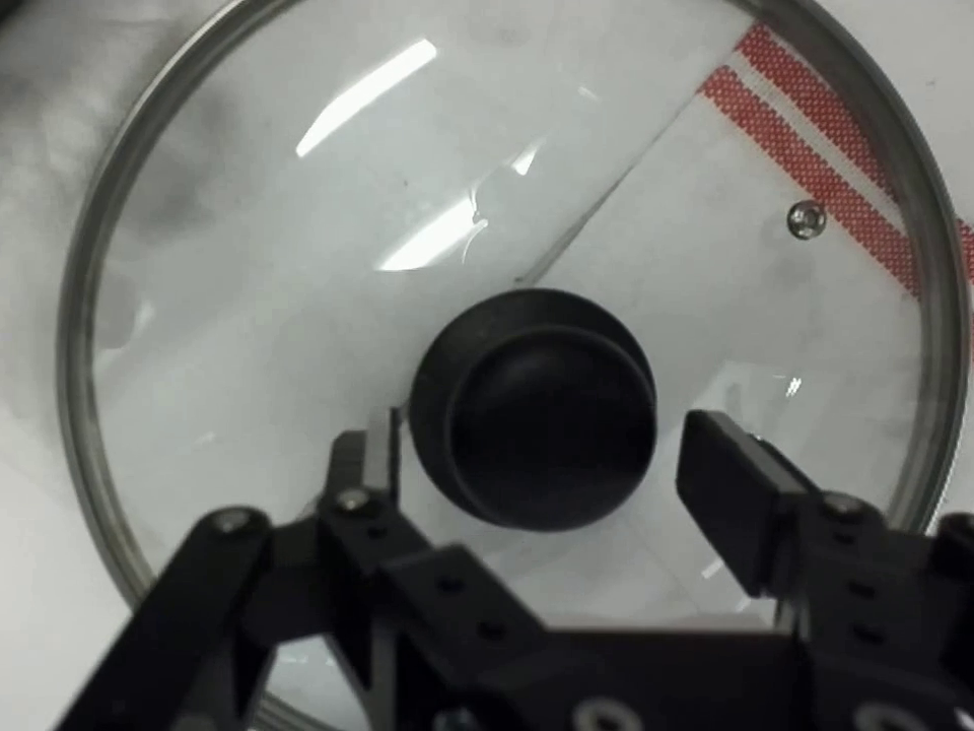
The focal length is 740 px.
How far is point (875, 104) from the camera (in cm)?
20.3
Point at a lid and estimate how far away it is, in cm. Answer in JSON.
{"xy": [530, 221], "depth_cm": 20.9}
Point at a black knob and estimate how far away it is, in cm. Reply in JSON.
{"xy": [535, 382], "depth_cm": 17.7}
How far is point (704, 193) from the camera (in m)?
0.208
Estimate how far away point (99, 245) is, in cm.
20.8
